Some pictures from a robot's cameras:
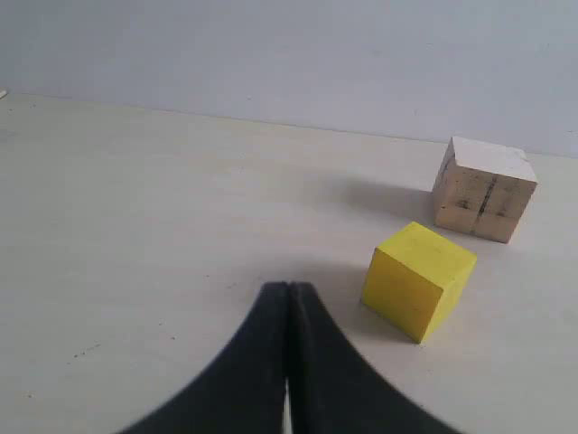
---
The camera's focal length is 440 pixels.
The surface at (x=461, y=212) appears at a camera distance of 479 mm.
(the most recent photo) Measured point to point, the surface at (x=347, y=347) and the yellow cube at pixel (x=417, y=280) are 263 mm apart.
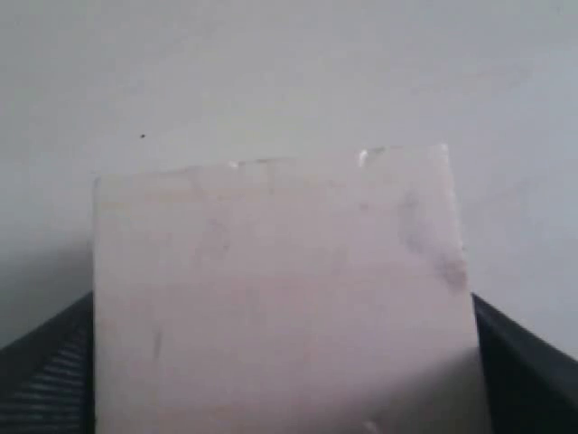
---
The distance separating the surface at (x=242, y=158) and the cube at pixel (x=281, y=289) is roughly 106 mm.
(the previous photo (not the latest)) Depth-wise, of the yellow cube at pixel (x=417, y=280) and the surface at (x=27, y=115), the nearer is the yellow cube at pixel (x=417, y=280).
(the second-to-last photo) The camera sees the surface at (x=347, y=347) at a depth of 85 mm.
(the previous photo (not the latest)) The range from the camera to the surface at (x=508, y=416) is 309 mm.
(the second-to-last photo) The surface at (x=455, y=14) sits 598 mm from the camera.
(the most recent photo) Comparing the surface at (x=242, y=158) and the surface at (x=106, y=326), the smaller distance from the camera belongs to the surface at (x=106, y=326).
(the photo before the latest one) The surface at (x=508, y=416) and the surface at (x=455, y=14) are 494 mm apart.
